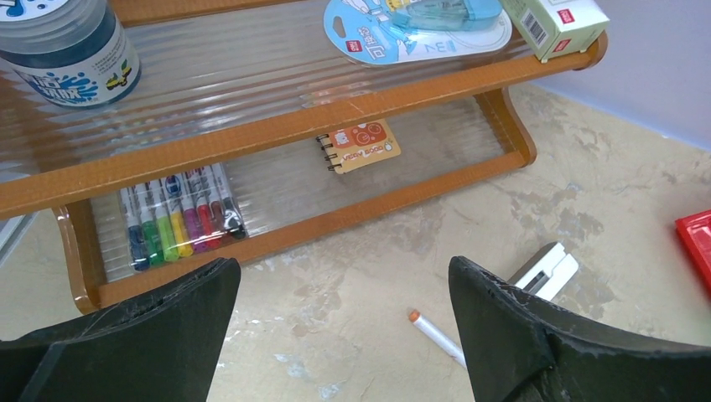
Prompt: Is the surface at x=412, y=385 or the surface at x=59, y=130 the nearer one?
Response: the surface at x=59, y=130

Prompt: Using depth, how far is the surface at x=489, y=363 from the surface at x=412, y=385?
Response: 285 millimetres

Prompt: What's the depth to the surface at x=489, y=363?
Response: 104 millimetres

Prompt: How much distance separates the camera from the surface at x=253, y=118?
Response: 253 millimetres

